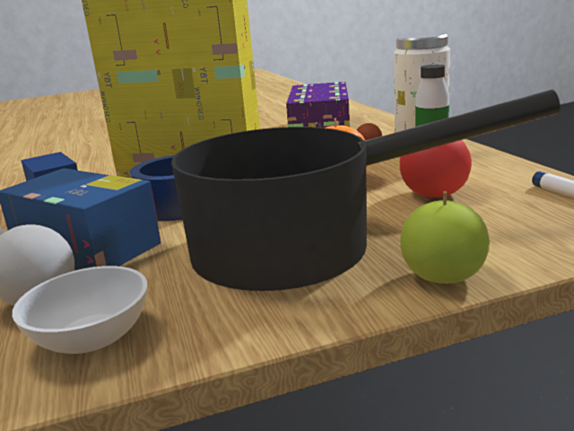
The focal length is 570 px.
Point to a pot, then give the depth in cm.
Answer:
[303, 207], 43.7 cm

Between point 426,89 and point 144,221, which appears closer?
point 144,221

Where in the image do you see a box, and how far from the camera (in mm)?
(318,105), 853 mm

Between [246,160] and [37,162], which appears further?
[37,162]

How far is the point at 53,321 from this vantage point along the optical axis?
16.74 inches

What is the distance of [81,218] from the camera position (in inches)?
19.36

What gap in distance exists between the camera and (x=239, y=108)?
66.9cm

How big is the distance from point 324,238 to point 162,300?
0.139 metres

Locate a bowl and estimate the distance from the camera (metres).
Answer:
(82, 307), 0.442 metres

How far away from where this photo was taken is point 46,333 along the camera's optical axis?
0.366 meters

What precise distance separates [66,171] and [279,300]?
0.972 feet

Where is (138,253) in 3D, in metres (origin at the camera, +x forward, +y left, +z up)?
(0.544, 0.142, -0.036)

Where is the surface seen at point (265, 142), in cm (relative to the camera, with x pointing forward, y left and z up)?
(58.2, 2.2, 7.5)

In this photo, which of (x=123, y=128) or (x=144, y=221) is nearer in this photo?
(x=144, y=221)

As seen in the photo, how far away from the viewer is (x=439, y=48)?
0.758 m

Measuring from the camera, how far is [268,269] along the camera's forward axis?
453mm

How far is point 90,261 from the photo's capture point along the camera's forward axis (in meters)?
0.508

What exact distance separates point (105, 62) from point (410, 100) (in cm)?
39.9

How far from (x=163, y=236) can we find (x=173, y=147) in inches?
6.50

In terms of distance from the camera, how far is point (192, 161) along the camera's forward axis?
53.9cm
